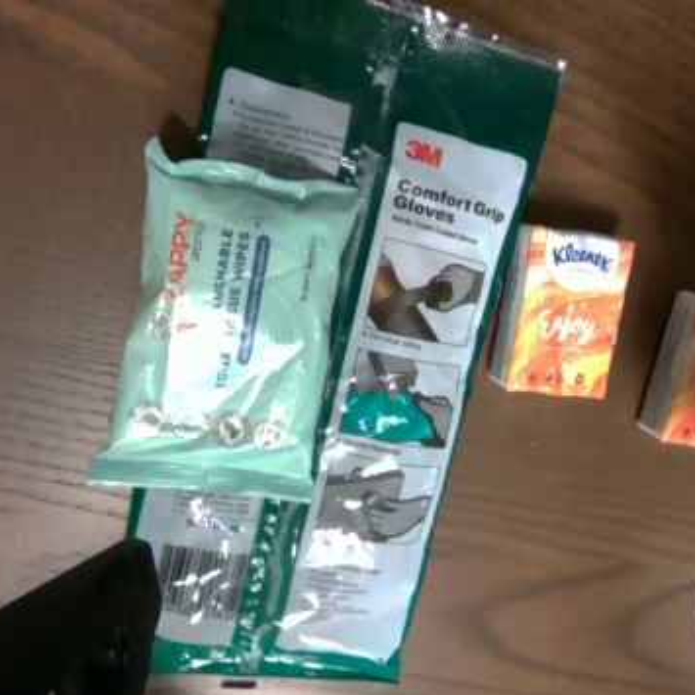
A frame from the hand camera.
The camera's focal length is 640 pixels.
In this picture, the long dark green glove pack at (367,96) is positioned, with respect to the light green wipes pack at (245,233), to the right.
For the light green wipes pack at (245,233) versus the long dark green glove pack at (367,96) in the camera frame, the vertical direction is down.
